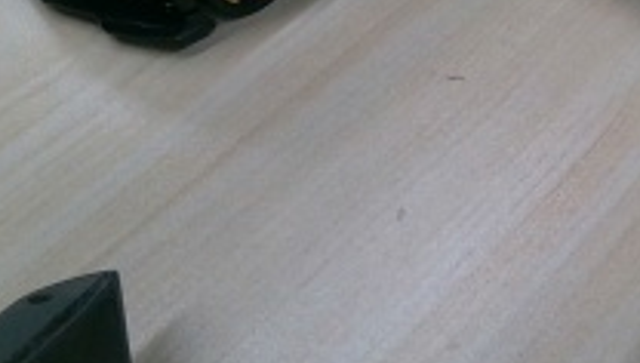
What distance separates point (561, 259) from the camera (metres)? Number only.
0.11
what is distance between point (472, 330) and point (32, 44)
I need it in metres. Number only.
0.10
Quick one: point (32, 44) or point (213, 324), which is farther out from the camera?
point (32, 44)
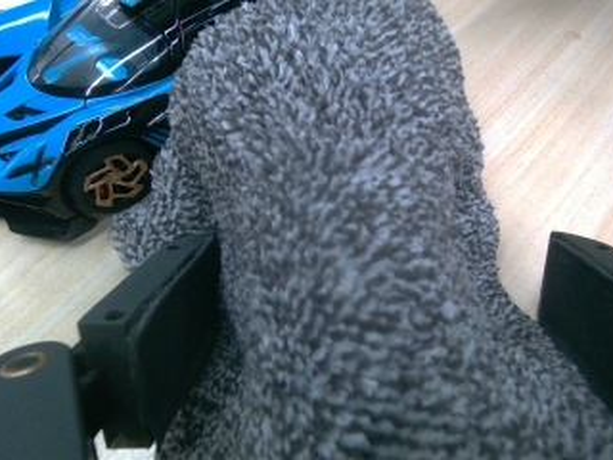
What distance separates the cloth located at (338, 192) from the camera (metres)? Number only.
0.05
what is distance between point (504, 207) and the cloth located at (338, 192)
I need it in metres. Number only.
0.09
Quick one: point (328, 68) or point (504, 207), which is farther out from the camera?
point (504, 207)
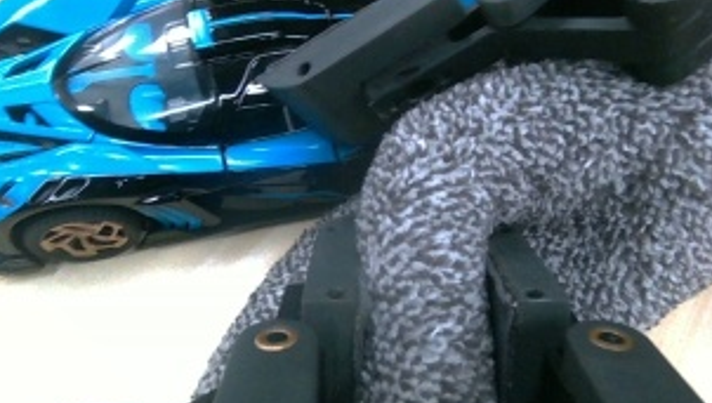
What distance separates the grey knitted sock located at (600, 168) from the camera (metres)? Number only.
0.08
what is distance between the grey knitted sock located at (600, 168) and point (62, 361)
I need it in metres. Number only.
0.11
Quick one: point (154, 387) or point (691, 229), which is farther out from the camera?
point (154, 387)
